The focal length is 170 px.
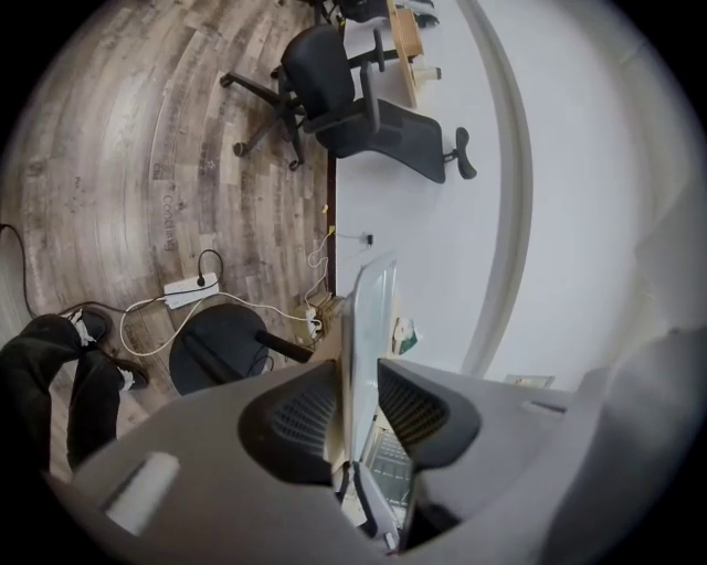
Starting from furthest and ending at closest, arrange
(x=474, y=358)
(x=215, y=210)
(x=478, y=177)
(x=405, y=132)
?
(x=474, y=358), (x=478, y=177), (x=405, y=132), (x=215, y=210)

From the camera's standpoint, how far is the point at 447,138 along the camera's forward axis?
77.6cm

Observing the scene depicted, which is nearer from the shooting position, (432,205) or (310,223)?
(432,205)

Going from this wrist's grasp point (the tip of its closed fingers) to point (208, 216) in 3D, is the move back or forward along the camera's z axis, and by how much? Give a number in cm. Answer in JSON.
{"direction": "forward", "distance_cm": 44.7}

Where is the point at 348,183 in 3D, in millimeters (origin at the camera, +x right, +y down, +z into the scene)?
(-62, -766, 1168)

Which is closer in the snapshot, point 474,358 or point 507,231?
point 507,231

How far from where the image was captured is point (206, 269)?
0.587 m

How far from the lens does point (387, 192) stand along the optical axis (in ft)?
3.563

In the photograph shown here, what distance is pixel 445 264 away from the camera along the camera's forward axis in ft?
3.517

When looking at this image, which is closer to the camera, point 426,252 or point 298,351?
point 298,351

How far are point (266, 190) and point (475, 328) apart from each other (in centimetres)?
168.1

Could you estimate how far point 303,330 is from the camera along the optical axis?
3.987ft

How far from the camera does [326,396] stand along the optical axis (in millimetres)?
94

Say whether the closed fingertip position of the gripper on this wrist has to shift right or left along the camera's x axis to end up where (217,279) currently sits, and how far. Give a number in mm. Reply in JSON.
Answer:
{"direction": "left", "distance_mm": 646}

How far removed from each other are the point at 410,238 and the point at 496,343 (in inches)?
39.32

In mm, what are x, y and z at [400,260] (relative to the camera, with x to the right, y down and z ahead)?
(318, -162, 1182)

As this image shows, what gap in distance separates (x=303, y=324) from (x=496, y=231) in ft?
4.949

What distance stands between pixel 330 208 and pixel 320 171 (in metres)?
0.301

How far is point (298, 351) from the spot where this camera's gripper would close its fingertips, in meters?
0.798

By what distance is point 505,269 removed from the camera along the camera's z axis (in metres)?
0.918

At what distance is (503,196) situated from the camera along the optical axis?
0.801 m

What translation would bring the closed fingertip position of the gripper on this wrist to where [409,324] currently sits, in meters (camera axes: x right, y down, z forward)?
(0.172, 0.089, 0.437)

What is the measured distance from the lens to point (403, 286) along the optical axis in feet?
4.012

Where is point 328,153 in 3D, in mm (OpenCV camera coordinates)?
(-231, -1071, 1165)

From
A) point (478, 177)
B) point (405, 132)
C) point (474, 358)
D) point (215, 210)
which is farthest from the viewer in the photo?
point (474, 358)

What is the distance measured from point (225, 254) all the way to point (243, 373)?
0.659 m

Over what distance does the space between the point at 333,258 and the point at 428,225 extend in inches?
31.08
